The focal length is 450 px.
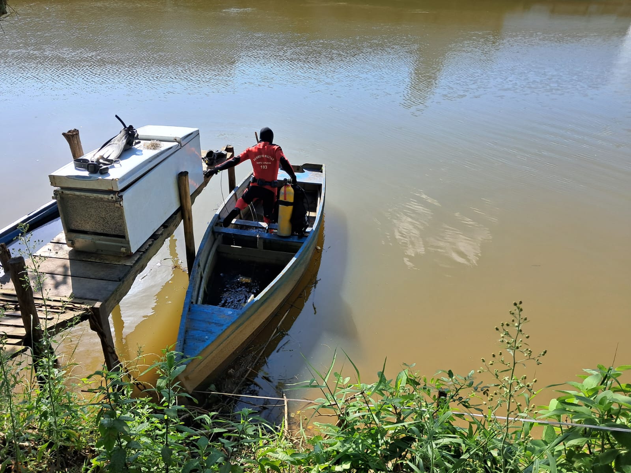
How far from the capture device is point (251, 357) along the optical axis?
5.55 m

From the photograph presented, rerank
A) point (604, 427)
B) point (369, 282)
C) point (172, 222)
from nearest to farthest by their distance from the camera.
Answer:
point (604, 427) < point (172, 222) < point (369, 282)

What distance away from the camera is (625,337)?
6.03 m

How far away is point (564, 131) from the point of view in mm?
11617

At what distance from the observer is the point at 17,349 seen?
12.0 ft

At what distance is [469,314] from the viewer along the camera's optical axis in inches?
253

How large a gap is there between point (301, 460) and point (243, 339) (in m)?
3.03

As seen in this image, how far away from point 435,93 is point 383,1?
1662 centimetres

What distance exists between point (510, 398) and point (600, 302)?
18.5 ft

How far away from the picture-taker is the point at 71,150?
6.18 metres

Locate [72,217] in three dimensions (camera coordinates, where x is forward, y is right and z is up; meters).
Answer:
(4.74, -2.58, 0.20)

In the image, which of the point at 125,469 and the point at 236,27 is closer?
the point at 125,469

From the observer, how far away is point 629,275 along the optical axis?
282 inches

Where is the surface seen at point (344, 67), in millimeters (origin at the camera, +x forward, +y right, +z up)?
(16156, 1036, 6139)

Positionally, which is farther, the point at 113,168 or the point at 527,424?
the point at 113,168

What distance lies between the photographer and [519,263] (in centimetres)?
744

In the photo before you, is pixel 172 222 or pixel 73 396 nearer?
pixel 73 396

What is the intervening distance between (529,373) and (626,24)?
26280 millimetres

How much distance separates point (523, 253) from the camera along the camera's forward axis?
767cm

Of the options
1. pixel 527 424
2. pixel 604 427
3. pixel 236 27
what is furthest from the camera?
pixel 236 27

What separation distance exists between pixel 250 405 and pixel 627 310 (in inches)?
218

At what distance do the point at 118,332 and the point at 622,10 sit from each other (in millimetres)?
33195

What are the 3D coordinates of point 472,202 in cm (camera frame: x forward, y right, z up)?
(909, 321, 70)
